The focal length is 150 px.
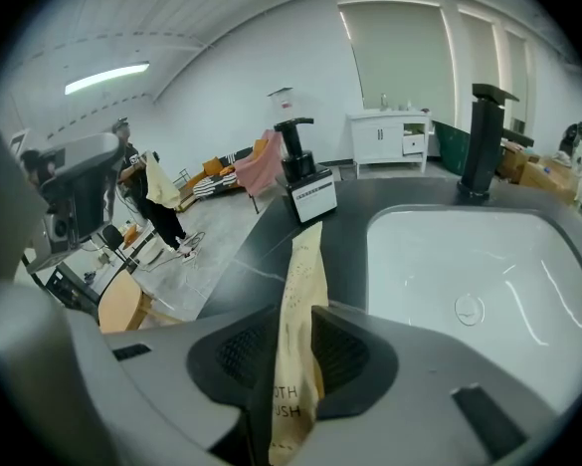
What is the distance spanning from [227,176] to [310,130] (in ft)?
5.480

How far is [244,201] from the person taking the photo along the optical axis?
7.729 ft

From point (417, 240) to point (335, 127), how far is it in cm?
250.5

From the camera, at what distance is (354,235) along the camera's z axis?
18.9 centimetres

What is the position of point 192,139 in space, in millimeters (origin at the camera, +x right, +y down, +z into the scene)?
(-2291, -2141, 2762)

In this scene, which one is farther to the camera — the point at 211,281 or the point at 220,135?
the point at 220,135

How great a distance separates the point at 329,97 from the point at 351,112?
389 mm

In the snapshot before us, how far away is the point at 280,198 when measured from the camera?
1.026 ft

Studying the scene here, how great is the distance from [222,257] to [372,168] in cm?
233.2

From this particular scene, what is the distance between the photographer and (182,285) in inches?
52.27

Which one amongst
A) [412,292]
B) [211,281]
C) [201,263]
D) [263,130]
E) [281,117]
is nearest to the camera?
[412,292]

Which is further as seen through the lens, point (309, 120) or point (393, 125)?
point (393, 125)

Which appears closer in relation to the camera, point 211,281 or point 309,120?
point 309,120

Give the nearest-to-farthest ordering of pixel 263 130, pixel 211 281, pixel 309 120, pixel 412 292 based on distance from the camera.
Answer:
pixel 412 292 → pixel 309 120 → pixel 211 281 → pixel 263 130

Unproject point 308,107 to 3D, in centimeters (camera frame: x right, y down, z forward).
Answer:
(26.6, -192.5, 186.6)

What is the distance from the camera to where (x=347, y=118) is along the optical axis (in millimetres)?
1829

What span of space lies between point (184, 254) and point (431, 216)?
214.6cm

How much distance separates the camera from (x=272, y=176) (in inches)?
70.33

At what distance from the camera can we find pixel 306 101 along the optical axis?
1805 mm

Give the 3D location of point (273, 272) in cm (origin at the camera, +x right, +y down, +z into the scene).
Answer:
(-2.3, 4.9, 18.4)

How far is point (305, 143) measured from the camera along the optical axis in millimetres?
2276

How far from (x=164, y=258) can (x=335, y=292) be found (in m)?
2.571

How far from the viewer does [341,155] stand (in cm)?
227.6
